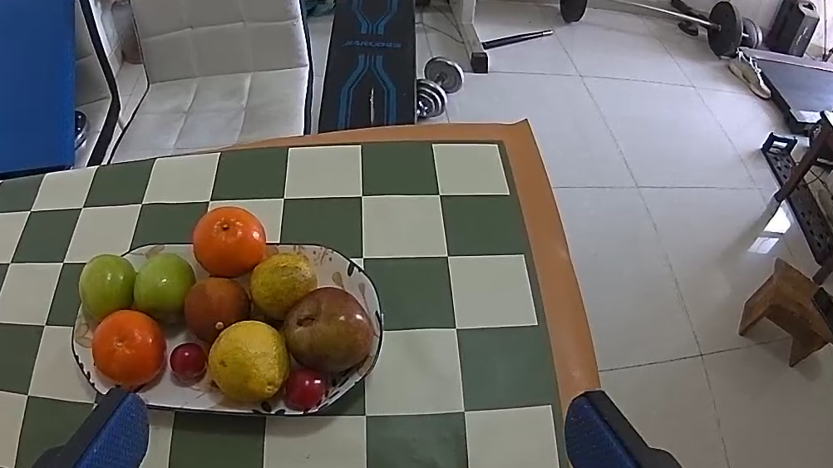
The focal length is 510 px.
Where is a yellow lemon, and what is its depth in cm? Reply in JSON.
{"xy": [248, 359], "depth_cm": 35.0}
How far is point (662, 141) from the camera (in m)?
1.579
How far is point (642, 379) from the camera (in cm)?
110.2
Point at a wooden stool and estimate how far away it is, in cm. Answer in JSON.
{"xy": [792, 306], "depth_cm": 97.2}
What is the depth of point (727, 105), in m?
1.730
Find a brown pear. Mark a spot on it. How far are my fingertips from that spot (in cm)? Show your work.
Where the fingertips would meet: at (358, 389), depth ≈ 12.9 cm
Brown pear: at (327, 328), depth ≈ 36.4 cm
Forward = object depth - fingertip depth = 36.4 - 12.9 = 23.5 cm
Right of the fingertips ≈ -2.0 cm
Down from the fingertips ≈ 2.1 cm
Distance = √(forward² + right² + down²) = √(23.5² + (-2.0)² + 2.1²) = 23.7 cm
